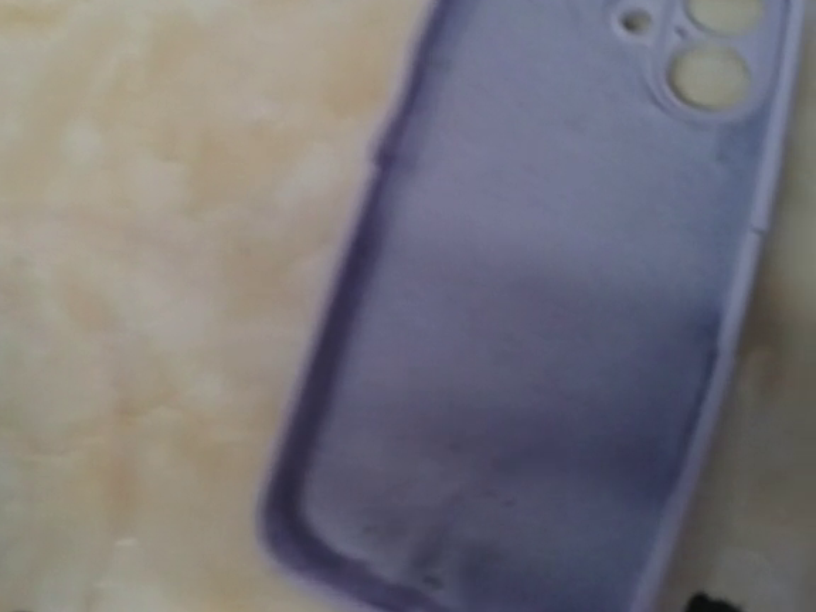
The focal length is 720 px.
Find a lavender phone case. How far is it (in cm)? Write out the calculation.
Position in the image: (514, 378)
Endpoints: (365, 204), (739, 325)
Size in the image = √((739 − 365)² + (325 − 204)²) = 393 px
Real size ≈ 7.8 cm
Depth = focal length × real size / size in the image = 720 × 7.8 / 393 = 14.3 cm
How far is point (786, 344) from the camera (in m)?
0.116
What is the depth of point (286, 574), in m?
0.142
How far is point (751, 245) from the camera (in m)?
0.121
